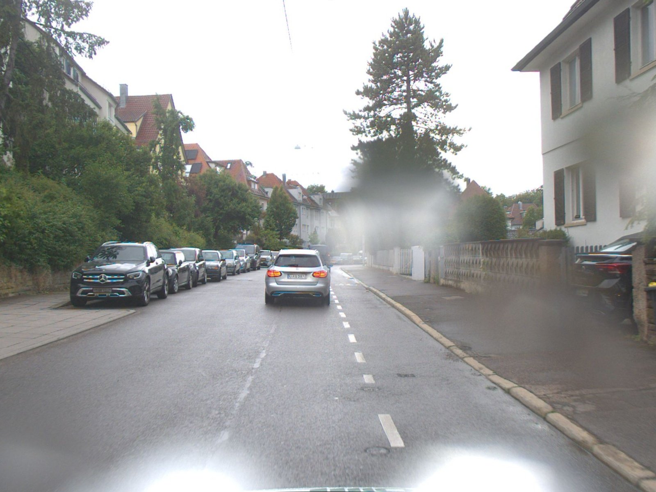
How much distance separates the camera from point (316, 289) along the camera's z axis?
661 inches

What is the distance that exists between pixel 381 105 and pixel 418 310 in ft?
114

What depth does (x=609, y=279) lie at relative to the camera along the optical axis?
10079 mm

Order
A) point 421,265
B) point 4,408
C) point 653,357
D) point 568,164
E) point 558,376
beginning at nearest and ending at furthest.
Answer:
point 4,408
point 558,376
point 653,357
point 568,164
point 421,265

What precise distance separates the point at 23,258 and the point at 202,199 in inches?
1544

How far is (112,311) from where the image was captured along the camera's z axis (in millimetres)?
15505

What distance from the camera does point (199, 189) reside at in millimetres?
64246

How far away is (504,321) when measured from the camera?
41.7 ft

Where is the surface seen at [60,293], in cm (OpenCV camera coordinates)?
(-815, 138, 2019)

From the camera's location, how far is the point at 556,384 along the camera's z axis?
23.1 ft

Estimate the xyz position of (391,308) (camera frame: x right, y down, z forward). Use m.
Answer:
(1.64, 1.53, 17.18)

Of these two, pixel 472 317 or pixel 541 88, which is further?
pixel 541 88

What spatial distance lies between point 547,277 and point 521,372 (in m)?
5.73

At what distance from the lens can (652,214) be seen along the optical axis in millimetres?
8170

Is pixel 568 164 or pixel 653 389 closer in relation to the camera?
pixel 653 389

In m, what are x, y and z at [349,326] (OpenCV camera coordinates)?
(0.43, 1.52, 13.17)

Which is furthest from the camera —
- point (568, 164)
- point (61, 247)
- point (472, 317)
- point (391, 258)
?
point (391, 258)

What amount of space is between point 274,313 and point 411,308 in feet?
11.1

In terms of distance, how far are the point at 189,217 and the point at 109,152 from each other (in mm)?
20316

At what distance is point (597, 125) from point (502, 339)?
9.47 meters

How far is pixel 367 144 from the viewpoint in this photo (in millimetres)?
43416

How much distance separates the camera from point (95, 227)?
2503 centimetres

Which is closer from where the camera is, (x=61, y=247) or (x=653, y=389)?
(x=653, y=389)
